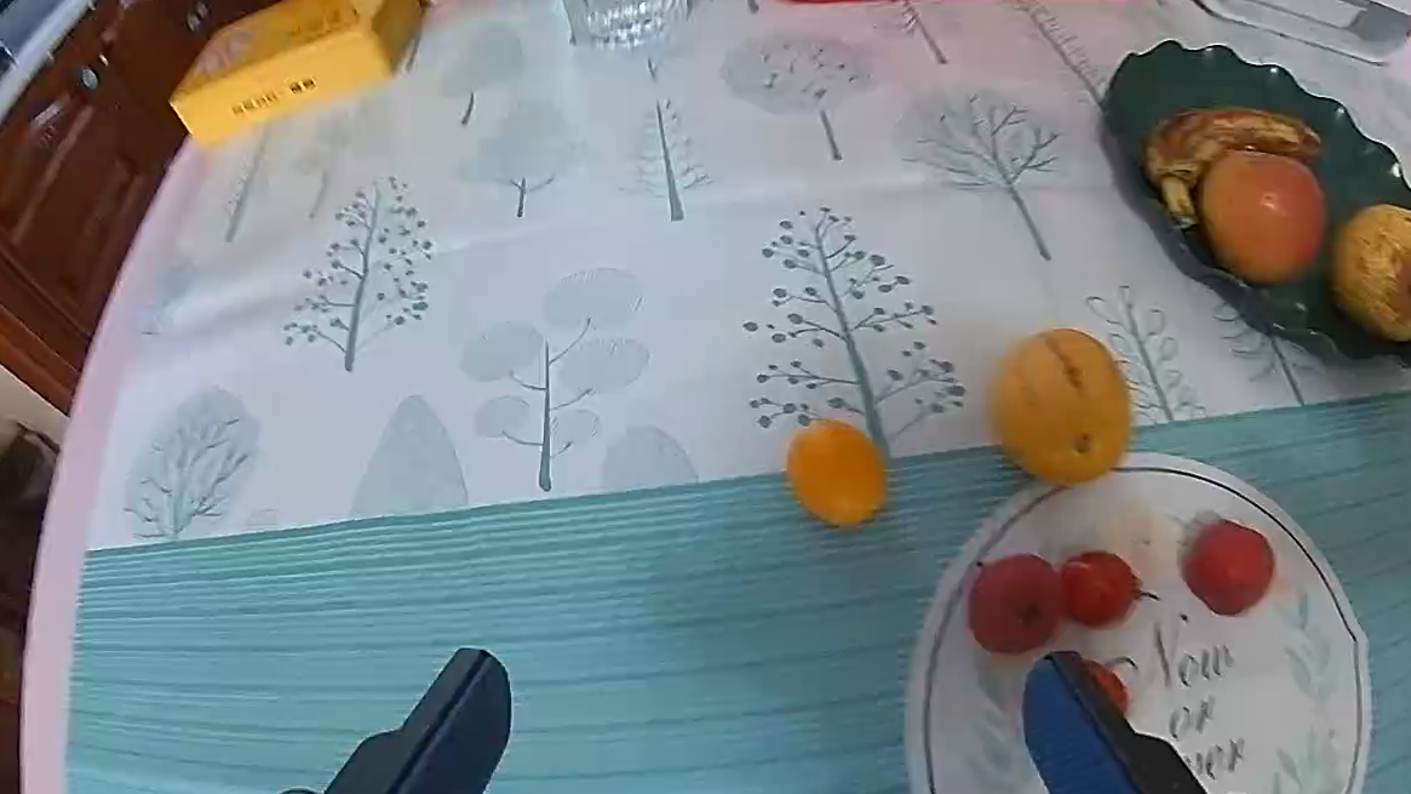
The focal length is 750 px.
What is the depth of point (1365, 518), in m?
0.249
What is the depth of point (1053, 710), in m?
0.103
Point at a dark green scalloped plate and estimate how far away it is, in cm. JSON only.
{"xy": [1162, 81], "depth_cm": 34.0}
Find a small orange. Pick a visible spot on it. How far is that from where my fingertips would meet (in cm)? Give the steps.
Where the fingertips would meet: pixel (755, 656), depth ≈ 13.1 cm
Small orange: pixel (838, 480), depth ≈ 24.3 cm
Forward = object depth - fingertip depth = 24.3 - 13.1 = 11.2 cm
Right of the fingertips ≈ 2.7 cm
Down from the fingertips ≈ -2.9 cm
Total distance = sqrt(forward^2 + right^2 + down^2) = sqrt(11.2^2 + 2.7^2 + (-2.9)^2) = 11.9 cm
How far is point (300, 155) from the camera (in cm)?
37.6
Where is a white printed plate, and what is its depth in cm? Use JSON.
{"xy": [1262, 693], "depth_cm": 22.4}
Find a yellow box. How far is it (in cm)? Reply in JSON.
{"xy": [340, 38], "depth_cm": 36.4}
